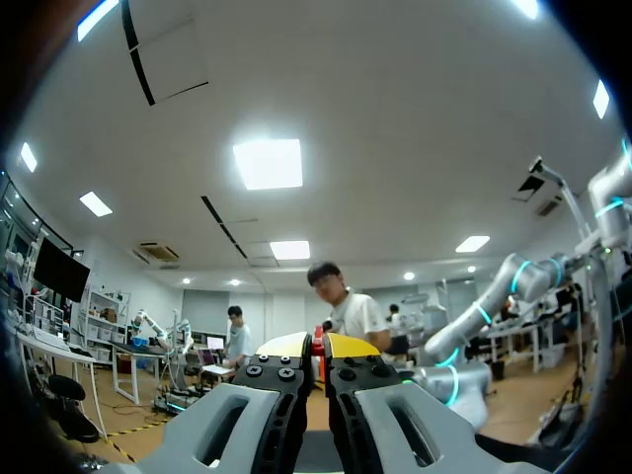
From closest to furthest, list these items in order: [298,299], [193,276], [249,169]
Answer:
[249,169]
[193,276]
[298,299]

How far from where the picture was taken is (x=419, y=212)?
2632 mm

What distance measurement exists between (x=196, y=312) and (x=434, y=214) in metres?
6.227

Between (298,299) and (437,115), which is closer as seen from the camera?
(437,115)

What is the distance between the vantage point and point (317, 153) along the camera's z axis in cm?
174.9

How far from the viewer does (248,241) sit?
122.07 inches

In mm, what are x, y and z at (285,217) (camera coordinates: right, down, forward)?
(-444, -334, 2615)

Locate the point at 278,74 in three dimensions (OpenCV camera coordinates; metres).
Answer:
(-0.283, -1.146, 1.048)

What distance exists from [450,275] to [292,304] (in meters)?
4.351

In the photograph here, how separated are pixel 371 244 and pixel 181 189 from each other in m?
2.921

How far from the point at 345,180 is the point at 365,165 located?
0.280 m

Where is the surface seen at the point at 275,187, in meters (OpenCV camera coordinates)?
(-0.472, -0.586, 2.063)

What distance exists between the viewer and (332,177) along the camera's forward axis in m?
2.034

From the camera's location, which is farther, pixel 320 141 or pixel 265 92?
pixel 320 141

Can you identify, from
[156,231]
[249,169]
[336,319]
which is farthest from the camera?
[156,231]

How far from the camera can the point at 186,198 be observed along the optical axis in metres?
2.078

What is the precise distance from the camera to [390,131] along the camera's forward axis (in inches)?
60.14

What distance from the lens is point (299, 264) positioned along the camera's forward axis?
400.8 cm

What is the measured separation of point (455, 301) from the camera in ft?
15.637

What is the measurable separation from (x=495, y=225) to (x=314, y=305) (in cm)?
450.4

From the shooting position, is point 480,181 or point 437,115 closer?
point 437,115

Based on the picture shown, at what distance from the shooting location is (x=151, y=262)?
11.421 feet

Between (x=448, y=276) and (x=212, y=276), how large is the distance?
605.9 cm
